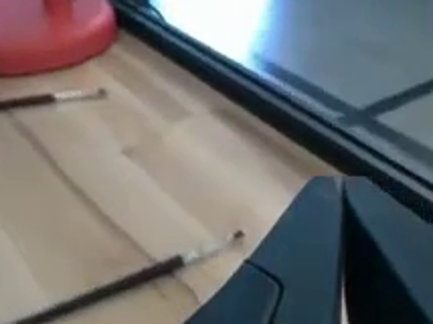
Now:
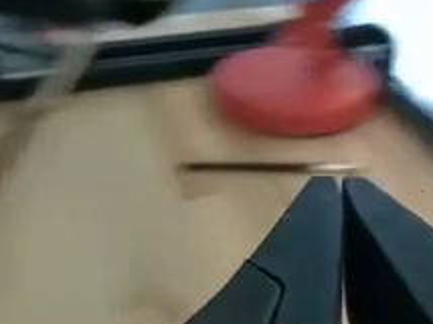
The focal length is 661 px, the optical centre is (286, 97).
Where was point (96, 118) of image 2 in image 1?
out of view
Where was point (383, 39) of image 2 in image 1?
out of view
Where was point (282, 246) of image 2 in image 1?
on the gripper
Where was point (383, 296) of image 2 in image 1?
on the gripper
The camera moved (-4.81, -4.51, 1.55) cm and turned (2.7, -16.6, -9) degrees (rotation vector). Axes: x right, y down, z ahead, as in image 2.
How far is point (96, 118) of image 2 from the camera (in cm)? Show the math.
Same point in image 1: out of view, so can't triangulate
Depth: about 57.2 cm
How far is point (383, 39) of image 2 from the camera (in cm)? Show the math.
Same point in image 1: out of view, so can't triangulate
Depth: about 69.3 cm
